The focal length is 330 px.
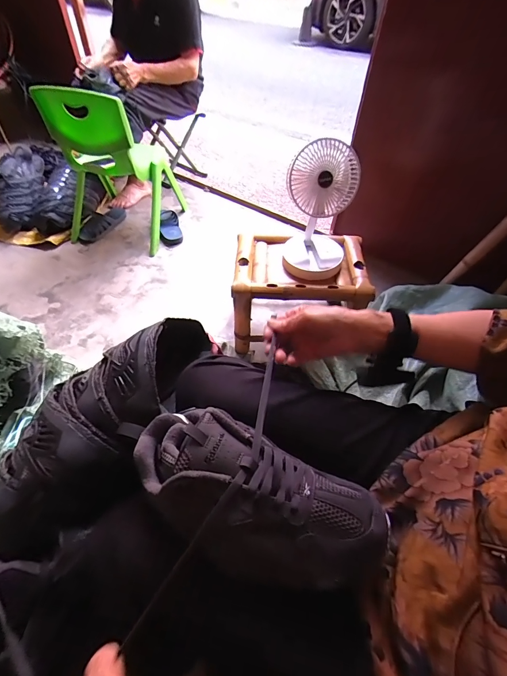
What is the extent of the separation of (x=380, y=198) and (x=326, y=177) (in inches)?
30.99

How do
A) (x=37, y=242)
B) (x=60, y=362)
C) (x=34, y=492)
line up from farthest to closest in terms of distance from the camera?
(x=37, y=242), (x=60, y=362), (x=34, y=492)

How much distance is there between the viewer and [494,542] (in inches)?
9.42

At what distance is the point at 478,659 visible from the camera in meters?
0.228

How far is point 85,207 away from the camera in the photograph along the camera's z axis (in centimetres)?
143.9

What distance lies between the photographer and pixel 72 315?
111.9cm

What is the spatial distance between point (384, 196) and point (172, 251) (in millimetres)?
917

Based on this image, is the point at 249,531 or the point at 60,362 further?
the point at 60,362

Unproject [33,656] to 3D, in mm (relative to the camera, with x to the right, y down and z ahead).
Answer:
(-233, 336, 350)

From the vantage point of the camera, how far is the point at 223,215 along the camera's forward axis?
5.227 feet

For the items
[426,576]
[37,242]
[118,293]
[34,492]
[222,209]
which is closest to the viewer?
[426,576]

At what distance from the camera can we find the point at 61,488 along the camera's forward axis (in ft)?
1.214

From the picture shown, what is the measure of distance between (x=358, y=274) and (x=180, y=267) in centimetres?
72.8

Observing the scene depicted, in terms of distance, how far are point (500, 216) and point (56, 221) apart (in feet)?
6.567

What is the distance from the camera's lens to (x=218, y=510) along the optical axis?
28.8 cm

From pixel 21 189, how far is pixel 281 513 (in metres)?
1.654

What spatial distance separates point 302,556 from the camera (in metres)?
0.284

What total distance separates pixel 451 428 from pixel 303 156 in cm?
60.9

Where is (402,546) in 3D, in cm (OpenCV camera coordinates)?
(13.7, 19.1, 30.3)

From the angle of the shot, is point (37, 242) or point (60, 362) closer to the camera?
point (60, 362)

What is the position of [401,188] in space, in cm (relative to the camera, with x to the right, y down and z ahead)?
(62.1, -62.8, 138.7)

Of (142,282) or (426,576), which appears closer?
(426,576)

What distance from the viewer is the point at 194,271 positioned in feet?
4.291
